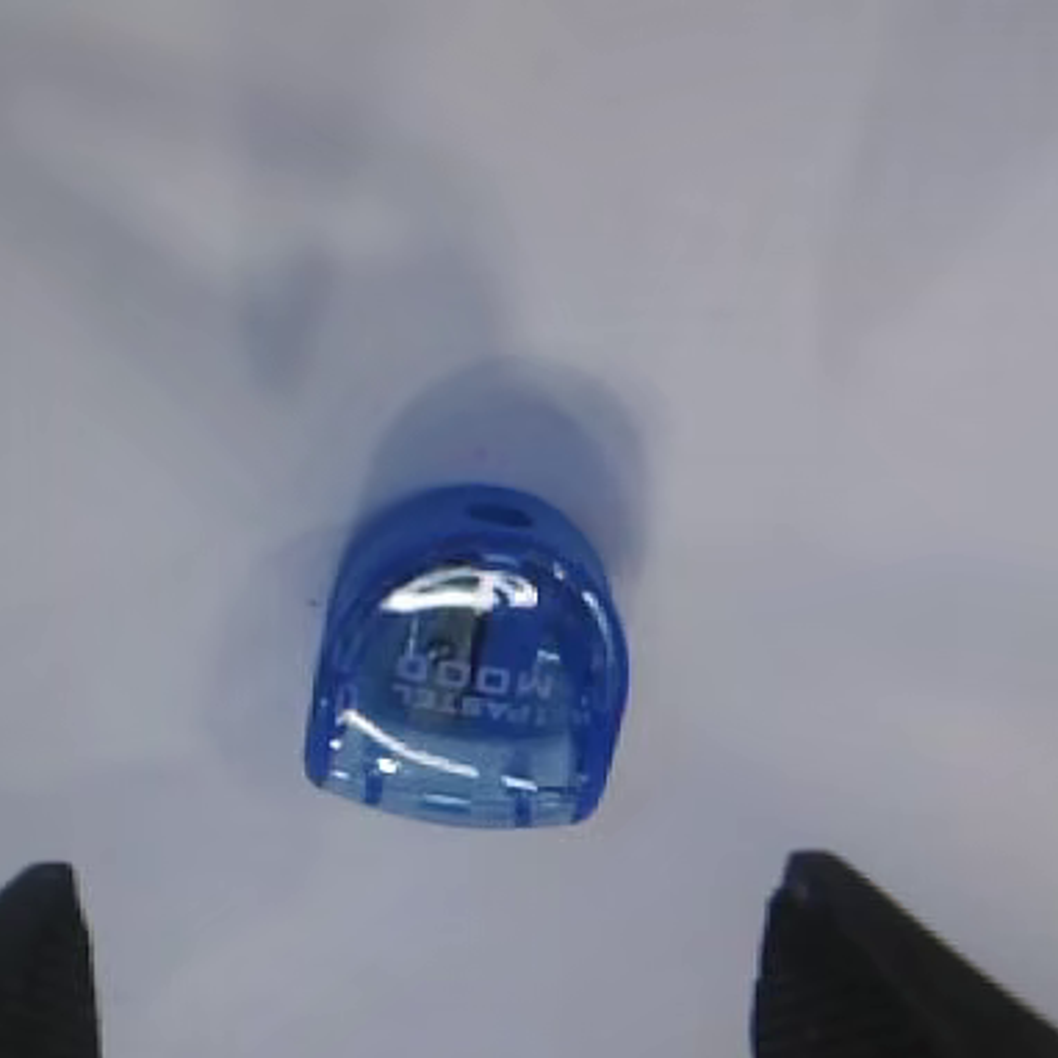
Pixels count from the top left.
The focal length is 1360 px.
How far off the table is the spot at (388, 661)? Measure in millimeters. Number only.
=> 16
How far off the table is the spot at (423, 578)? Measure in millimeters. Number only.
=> 16
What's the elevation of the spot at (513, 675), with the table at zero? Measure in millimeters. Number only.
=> 17
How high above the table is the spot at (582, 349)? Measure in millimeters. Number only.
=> 0
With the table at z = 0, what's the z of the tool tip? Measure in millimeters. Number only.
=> 55
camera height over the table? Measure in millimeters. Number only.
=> 157
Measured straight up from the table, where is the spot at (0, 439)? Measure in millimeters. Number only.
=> 0
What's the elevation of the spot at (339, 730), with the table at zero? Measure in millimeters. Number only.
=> 16
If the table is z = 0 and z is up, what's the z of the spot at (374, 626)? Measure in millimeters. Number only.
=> 16
